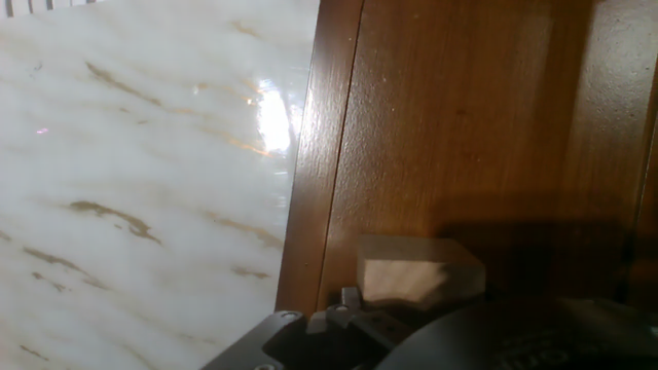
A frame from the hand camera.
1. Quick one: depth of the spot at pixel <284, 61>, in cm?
Depth: 51 centimetres.
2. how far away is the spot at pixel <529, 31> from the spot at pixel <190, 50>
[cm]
Estimated: 38 centimetres.
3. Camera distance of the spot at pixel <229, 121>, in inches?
It's 20 inches away.
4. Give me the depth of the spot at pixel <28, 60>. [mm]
Approximately 517 millimetres.
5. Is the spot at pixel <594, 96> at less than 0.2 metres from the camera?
No
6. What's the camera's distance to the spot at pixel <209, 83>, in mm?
It's about 514 millimetres away.
